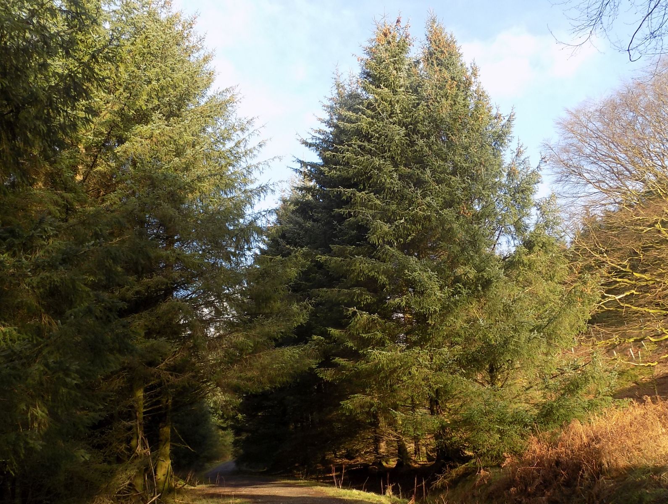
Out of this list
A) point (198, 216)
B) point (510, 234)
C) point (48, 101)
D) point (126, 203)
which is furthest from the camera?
point (510, 234)

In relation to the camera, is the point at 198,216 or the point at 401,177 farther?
the point at 401,177

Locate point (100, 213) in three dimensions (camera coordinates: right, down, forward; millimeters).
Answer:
(-3475, -571, 6805)

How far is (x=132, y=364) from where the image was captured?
8.82 metres

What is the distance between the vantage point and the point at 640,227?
13836 millimetres

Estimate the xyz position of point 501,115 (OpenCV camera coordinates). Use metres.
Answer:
(4.98, -4.05, 13.61)

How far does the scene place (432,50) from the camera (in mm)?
15234

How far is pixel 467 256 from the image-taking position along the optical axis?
11.3m

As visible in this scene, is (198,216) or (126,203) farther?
(198,216)

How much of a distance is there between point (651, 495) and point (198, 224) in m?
8.75

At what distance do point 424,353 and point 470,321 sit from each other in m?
1.73

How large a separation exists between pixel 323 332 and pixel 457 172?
6.45 metres

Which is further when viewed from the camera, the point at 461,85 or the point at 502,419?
the point at 461,85

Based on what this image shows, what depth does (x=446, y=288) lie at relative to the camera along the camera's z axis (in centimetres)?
1080

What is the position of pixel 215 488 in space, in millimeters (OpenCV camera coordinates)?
(-3622, 7224, 13969)

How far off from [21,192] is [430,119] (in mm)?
10490

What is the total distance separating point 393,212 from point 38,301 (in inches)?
351

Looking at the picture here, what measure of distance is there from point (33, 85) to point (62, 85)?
31cm

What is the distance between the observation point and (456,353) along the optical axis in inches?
423

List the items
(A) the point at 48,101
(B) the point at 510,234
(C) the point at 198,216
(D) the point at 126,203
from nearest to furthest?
1. (A) the point at 48,101
2. (D) the point at 126,203
3. (C) the point at 198,216
4. (B) the point at 510,234

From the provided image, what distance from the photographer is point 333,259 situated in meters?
12.8

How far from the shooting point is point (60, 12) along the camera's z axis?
577 cm

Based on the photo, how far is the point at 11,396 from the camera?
14.2ft
